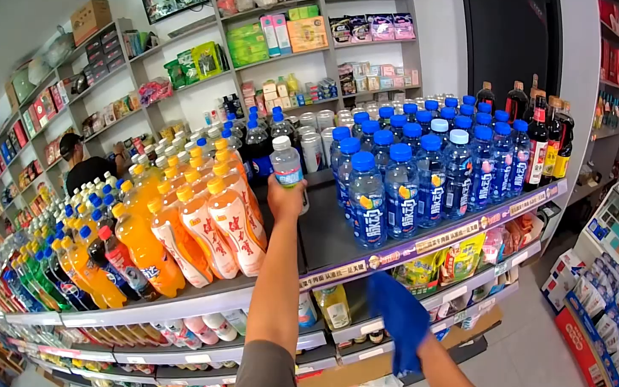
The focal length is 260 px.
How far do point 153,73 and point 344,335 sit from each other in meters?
2.152

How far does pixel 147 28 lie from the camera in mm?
1411

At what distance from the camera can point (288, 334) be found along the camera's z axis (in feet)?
1.155

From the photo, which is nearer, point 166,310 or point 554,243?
point 166,310

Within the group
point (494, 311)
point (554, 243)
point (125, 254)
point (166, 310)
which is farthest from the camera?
point (554, 243)

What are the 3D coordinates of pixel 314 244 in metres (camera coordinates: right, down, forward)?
(0.011, 0.116, 0.584)

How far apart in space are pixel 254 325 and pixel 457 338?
1.131 metres

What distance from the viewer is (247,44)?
1552 millimetres

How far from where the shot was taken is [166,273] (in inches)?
19.47

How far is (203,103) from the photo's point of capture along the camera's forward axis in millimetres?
1872

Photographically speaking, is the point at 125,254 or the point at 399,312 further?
the point at 125,254

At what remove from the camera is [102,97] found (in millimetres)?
1604

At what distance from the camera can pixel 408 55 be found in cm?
188.6

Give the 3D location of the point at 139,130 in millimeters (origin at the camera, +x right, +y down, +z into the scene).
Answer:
(-1526, -593, 1944)

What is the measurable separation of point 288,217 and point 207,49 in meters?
1.680

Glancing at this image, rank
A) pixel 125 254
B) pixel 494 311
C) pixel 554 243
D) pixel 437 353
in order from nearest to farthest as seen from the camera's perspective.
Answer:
pixel 437 353
pixel 125 254
pixel 494 311
pixel 554 243

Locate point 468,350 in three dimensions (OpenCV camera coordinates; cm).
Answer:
(95.1, 92.7, 113.6)

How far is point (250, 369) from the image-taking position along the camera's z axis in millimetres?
273

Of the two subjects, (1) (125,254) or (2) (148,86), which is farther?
(2) (148,86)

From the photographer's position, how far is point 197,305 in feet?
1.781

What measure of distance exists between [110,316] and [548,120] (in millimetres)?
1313

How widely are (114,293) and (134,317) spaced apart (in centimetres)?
11.5

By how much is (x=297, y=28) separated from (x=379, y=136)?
4.830ft
